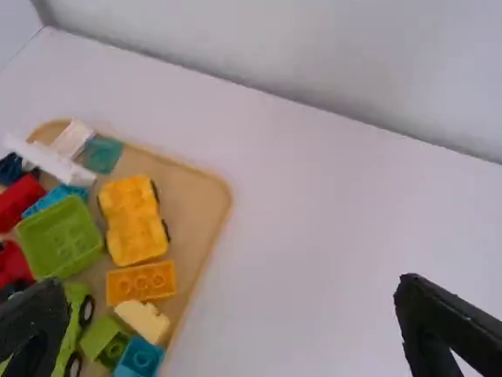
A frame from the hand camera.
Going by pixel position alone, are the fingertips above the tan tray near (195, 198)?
No.
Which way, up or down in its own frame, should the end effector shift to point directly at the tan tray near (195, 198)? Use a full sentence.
For pointing at the tan tray near (195, 198), the required vertical shift in the tool frame is down.
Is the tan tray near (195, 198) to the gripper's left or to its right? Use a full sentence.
To grasp the tan tray near (195, 198), the jaws have to slide left.
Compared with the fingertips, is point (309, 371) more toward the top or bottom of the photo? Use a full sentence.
Point (309, 371) is nearer the bottom of the photo than the fingertips.
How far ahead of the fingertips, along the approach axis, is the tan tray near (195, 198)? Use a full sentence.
The approach-axis offset between the TCP and the tan tray near (195, 198) is 11 in.
